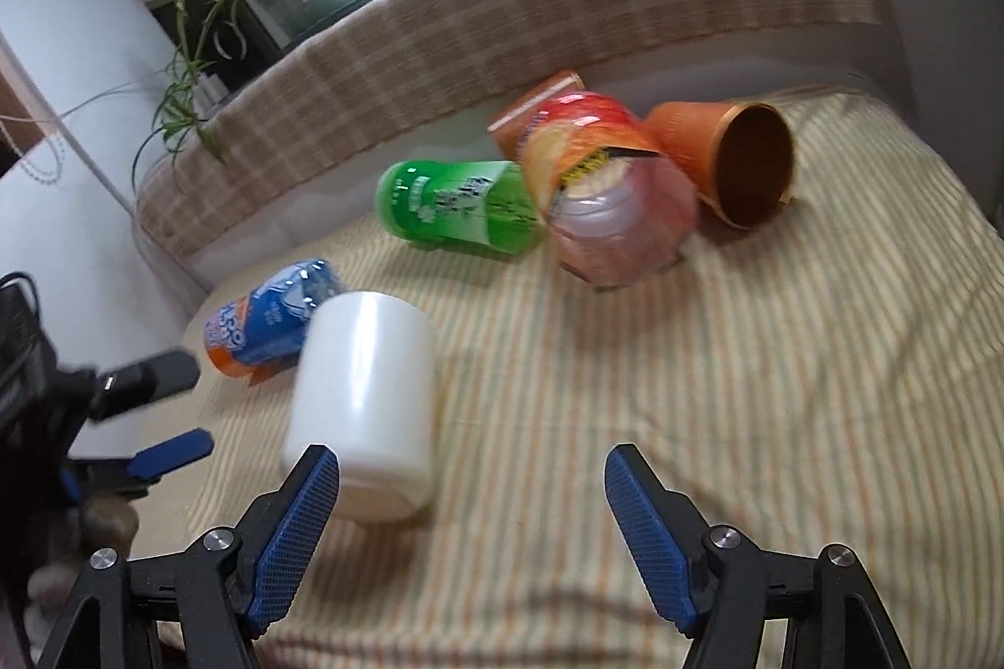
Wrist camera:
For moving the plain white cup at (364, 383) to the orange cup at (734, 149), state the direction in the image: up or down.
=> Up.
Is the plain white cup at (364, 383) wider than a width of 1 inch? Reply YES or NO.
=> YES.
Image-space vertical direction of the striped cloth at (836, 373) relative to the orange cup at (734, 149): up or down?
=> Down.
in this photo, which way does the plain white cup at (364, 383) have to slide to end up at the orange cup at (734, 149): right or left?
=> Right.
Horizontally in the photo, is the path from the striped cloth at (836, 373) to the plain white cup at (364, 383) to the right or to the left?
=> Left.
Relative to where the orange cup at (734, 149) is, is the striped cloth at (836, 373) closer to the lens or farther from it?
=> Closer.
